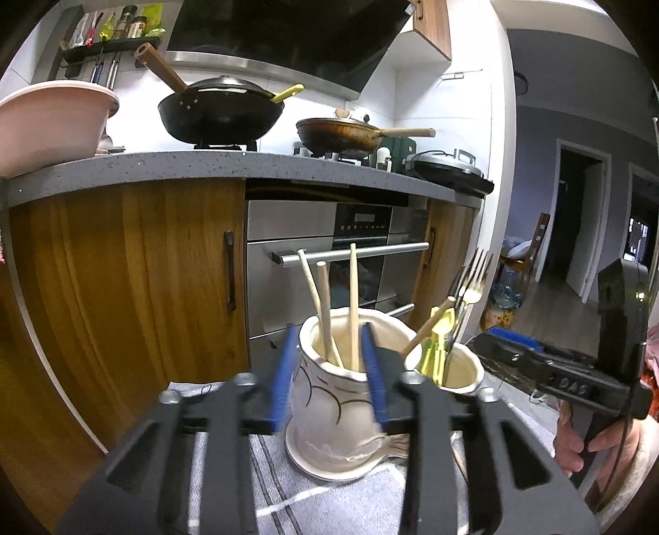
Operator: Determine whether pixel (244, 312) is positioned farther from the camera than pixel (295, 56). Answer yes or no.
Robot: No.
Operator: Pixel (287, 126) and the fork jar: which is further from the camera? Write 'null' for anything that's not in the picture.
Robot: pixel (287, 126)
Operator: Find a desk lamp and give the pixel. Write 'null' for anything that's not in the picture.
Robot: null
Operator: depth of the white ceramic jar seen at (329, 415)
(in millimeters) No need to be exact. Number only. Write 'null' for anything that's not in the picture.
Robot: 146
